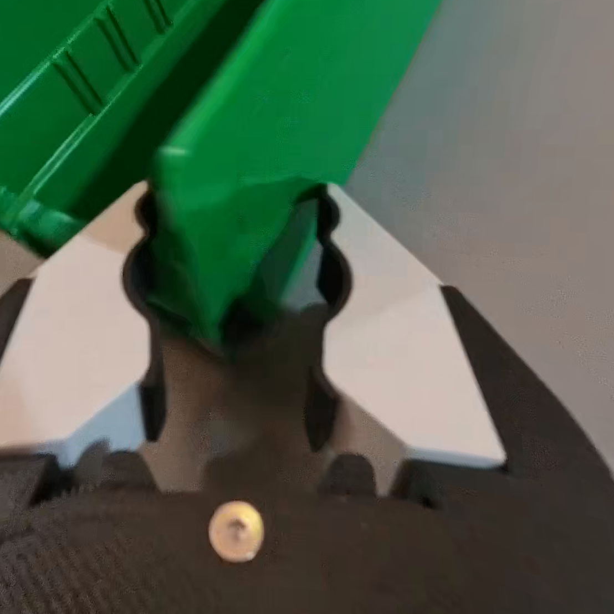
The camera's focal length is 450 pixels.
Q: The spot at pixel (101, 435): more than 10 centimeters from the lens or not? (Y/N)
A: N
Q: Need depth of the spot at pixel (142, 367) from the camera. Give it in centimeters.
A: Maybe 7.3 centimeters.
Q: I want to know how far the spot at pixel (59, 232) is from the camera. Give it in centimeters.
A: I'd say 11.6 centimeters.
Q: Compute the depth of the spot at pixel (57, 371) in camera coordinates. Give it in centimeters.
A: Maybe 7.0 centimeters.
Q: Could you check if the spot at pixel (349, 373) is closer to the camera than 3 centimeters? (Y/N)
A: N
